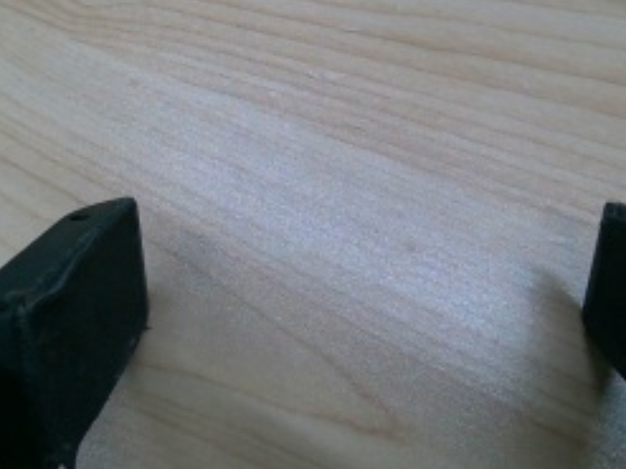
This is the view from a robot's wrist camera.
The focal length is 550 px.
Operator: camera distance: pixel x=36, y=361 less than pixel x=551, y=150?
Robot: yes
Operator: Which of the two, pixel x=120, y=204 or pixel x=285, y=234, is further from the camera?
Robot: pixel x=285, y=234
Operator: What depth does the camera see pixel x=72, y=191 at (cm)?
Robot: ~11.3 centimetres
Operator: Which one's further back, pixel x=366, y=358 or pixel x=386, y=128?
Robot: pixel x=386, y=128
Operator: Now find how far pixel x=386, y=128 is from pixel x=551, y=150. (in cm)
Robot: ~3.5 centimetres
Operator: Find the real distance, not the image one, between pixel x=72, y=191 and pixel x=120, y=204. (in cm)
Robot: ~3.7 centimetres
